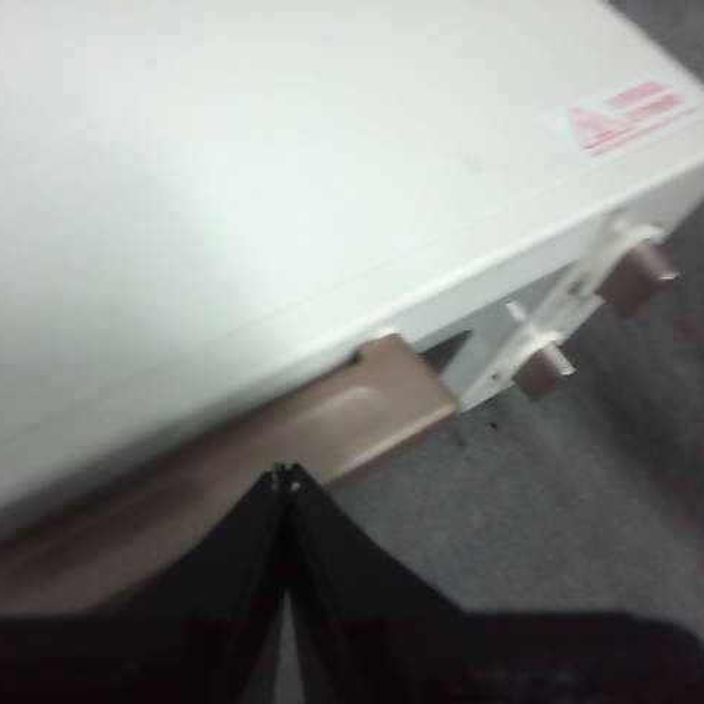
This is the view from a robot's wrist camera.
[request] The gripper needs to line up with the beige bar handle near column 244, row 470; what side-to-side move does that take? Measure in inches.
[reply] left: 0.4 in
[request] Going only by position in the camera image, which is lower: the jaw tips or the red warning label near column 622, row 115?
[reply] the jaw tips
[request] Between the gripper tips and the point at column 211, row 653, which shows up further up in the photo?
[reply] the gripper tips
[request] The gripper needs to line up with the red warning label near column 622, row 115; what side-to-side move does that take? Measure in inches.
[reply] right: 4.1 in
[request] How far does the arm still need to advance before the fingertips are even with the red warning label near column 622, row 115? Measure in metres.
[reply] 0.114 m
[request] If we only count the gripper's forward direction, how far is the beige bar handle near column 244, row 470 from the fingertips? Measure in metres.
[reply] 0.030 m
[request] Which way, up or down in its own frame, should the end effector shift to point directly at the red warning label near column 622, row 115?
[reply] up
